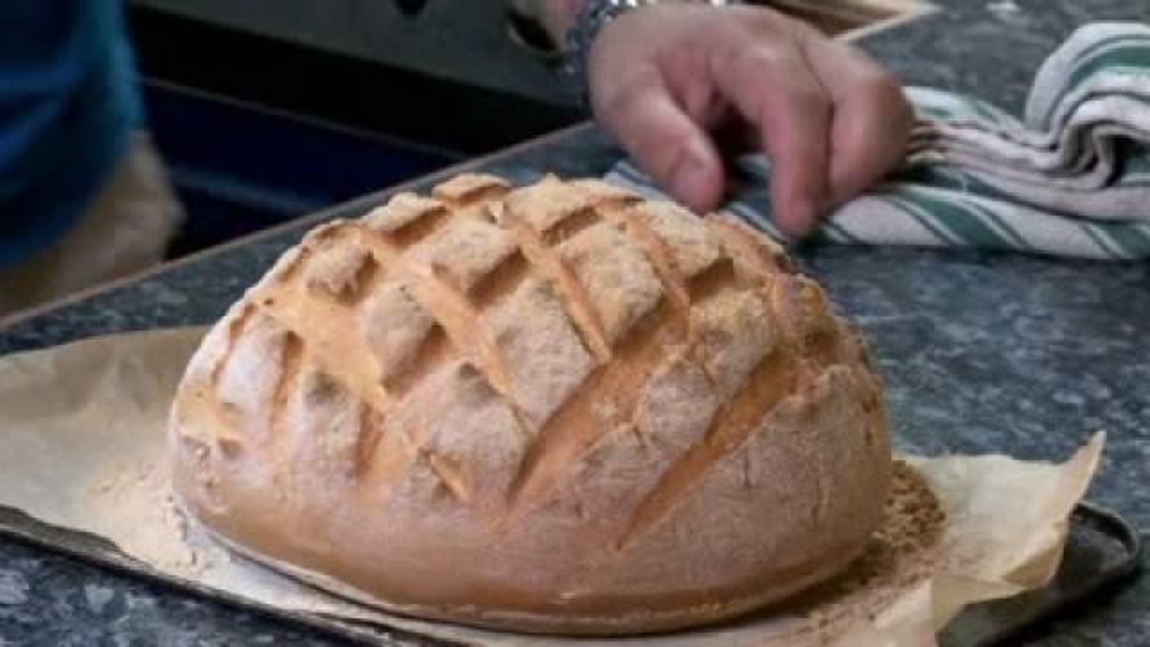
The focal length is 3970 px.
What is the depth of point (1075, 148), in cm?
179.8
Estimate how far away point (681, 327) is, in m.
1.418
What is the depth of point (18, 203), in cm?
180.7
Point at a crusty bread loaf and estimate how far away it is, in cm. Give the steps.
Position in the image: (538, 412)
Opposite edges: (176, 401), (883, 428)
Size in pixels = √((883 − 176)² + (428 − 401)²) = 708 px
Actual size ≈ 25.0 cm
Distance = focal length × actual size ÷ size in pixels = 3970 × 25.0 ÷ 708 = 140.2 cm
